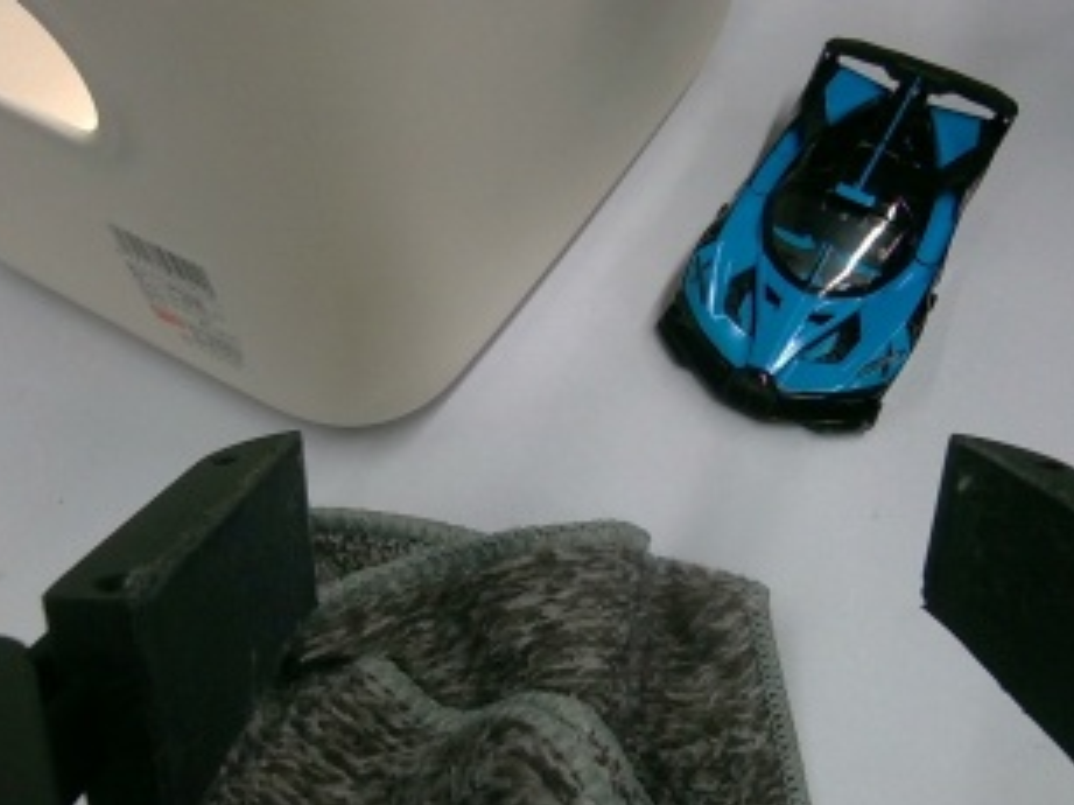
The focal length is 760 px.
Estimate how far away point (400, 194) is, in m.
0.13
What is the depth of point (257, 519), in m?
0.08
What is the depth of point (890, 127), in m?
0.24
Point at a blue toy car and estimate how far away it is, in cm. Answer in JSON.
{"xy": [792, 323], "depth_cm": 21.0}
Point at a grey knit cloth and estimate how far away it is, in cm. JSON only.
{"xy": [530, 691], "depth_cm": 13.7}
